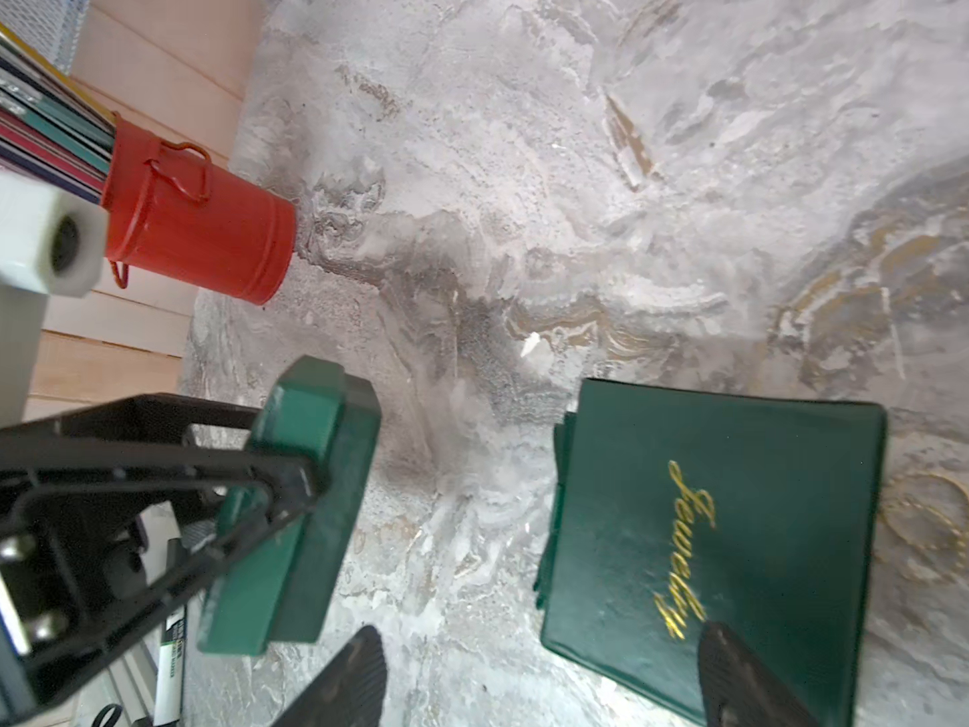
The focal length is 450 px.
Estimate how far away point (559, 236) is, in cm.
21.4
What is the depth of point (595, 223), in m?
0.204
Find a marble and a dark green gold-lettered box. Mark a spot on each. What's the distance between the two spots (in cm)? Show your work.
Marble: at (887, 202), depth ≈ 14.1 cm
Dark green gold-lettered box: at (713, 516), depth ≈ 12.4 cm
Difference across the image ≈ 10.7 cm
Depth difference = 14.1 - 12.4 = 1.7 cm
Distance = √(difference across the image² + depth difference²) = √(10.7² + 1.7²) = 10.8 cm
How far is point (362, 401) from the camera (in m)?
0.156
